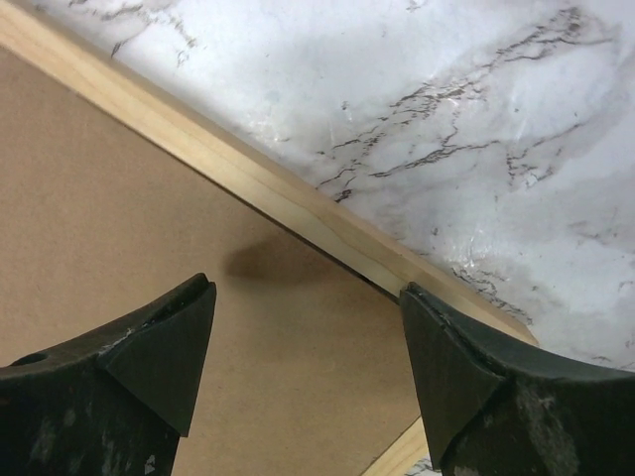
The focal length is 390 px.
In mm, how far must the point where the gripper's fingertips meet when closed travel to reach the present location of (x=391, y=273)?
34

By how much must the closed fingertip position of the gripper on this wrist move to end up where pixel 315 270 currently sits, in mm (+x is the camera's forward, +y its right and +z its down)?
(7, 4, -8)

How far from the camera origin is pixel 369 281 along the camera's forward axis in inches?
6.22

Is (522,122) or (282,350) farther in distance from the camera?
(282,350)

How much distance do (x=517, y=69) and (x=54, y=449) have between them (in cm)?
16.5

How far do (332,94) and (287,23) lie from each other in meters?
0.03

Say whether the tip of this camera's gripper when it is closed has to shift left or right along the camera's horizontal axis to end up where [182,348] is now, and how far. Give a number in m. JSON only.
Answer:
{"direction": "left", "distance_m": 0.038}

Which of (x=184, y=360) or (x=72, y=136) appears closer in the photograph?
(x=184, y=360)

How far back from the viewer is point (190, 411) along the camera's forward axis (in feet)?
0.43

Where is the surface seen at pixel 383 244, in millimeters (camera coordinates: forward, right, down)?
(147, 24, 1)

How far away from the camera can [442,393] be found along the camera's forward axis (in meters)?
0.10

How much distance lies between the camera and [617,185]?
0.14m

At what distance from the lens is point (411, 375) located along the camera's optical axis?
16.6 cm

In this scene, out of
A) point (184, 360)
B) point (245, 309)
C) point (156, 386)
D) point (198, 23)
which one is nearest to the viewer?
point (156, 386)

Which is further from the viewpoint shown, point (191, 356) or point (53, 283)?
point (53, 283)

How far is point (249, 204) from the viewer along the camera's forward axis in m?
0.16

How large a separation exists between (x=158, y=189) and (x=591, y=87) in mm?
165

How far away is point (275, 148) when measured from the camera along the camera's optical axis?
6.15 inches

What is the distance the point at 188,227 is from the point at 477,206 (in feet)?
0.38

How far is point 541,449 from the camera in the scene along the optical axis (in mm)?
60

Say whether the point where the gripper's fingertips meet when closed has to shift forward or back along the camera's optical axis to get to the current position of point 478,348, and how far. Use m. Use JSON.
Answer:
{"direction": "back", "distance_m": 0.065}

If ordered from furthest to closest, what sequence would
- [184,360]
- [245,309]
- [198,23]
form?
1. [245,309]
2. [198,23]
3. [184,360]

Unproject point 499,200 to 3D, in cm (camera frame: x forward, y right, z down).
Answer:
(15.1, 7.0, -1.6)

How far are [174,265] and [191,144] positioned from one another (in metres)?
0.05

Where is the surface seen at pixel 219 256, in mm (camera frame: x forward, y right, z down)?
(161, -42, 6)

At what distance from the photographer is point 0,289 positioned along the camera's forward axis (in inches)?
7.32

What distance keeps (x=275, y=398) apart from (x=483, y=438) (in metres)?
0.12
